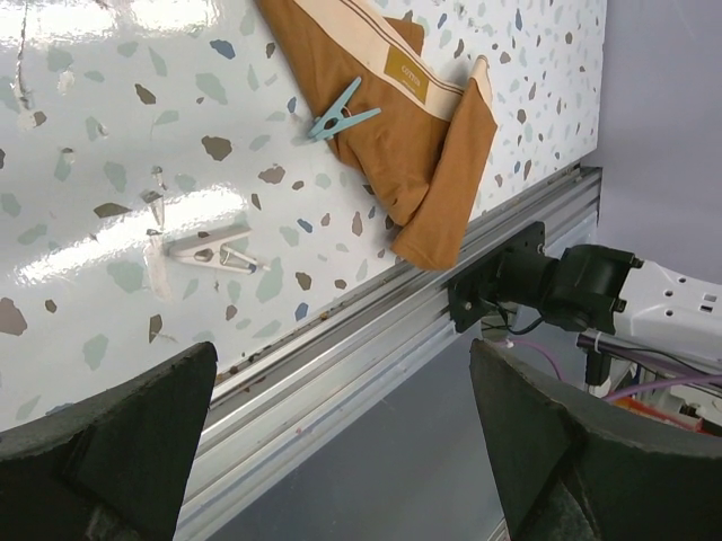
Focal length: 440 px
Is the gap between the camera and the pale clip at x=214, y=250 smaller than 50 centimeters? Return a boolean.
true

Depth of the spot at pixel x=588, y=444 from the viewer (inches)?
~2.9 inches

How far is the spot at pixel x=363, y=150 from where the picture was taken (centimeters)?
~33.4 centimeters

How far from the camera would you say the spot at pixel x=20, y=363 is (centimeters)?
~23.1 centimeters

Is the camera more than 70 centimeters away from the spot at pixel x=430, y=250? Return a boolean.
false

